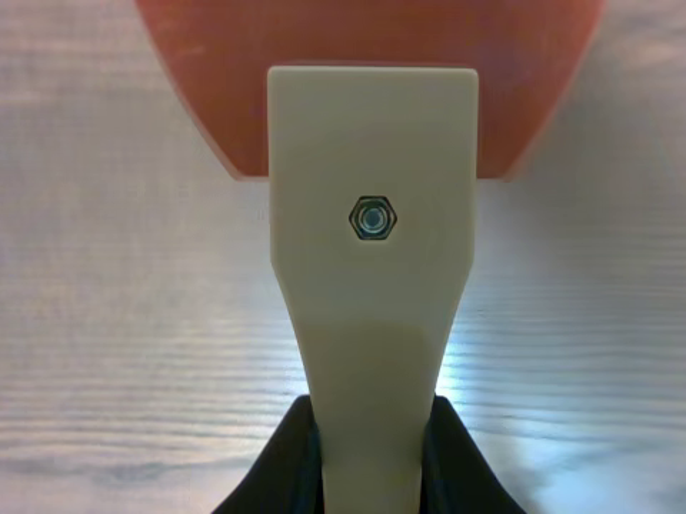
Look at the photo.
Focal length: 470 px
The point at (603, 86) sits 19 cm from the camera.
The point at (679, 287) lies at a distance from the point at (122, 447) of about 30 cm.
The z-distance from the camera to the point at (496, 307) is 22 cm.
